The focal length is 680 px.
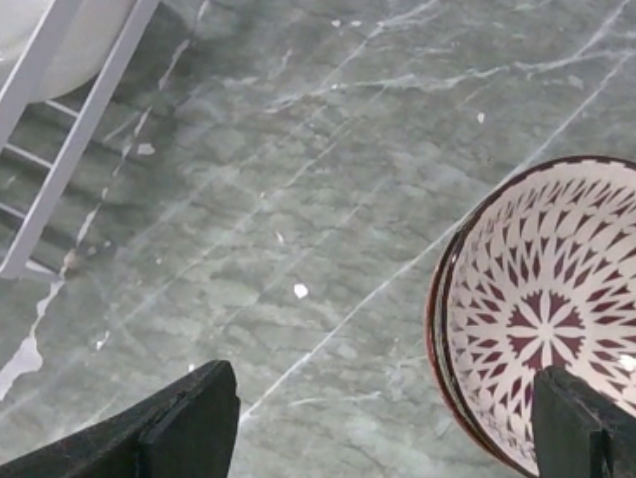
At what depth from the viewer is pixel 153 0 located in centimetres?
33.7

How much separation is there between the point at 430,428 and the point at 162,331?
0.481 feet

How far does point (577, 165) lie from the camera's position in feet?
0.740

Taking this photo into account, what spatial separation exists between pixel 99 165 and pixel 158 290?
0.075m

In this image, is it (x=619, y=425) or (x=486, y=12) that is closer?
(x=619, y=425)

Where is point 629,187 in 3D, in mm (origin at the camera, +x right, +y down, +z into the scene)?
(111, -19, 233)

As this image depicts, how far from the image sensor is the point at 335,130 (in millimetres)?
368

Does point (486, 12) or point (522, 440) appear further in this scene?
point (486, 12)

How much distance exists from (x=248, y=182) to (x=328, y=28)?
0.094 metres

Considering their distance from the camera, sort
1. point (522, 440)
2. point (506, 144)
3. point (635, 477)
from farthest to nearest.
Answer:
1. point (506, 144)
2. point (522, 440)
3. point (635, 477)

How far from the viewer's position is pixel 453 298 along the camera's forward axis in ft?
0.773

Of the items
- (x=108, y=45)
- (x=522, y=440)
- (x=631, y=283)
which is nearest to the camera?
(x=522, y=440)

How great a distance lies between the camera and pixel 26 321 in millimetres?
372

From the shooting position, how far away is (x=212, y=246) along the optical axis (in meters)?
0.366

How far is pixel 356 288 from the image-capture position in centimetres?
35.2

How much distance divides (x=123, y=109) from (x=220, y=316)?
0.123m

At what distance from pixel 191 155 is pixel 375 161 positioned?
9.7 centimetres

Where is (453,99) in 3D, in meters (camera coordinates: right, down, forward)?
(0.072, -0.074, 0.362)

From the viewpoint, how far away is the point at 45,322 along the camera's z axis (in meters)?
0.371

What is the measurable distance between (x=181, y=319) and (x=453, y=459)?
15.7cm

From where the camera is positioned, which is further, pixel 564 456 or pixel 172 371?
pixel 172 371

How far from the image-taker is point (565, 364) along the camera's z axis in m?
0.256

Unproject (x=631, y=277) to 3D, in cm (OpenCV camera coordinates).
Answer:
(12.2, 1.5, 25.3)
